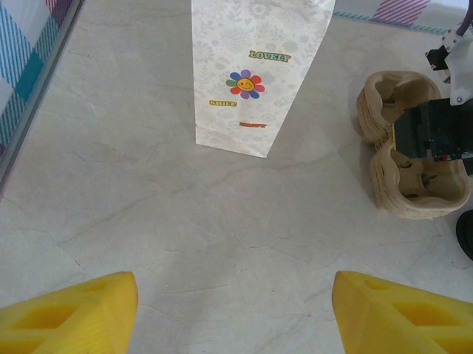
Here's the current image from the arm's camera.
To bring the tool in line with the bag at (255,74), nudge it right.
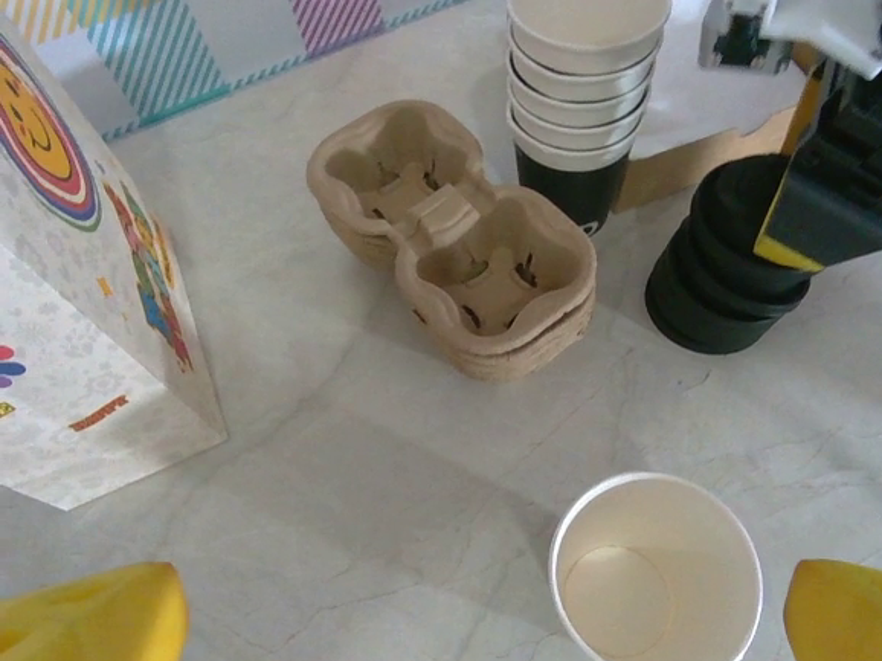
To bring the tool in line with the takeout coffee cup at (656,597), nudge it right.
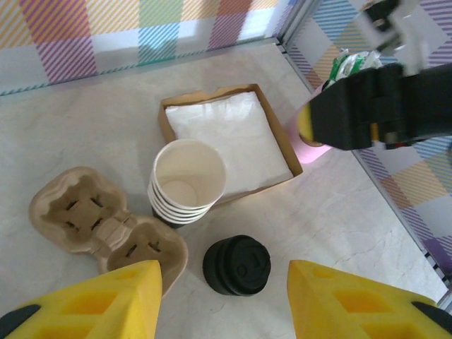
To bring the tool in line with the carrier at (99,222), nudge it left.
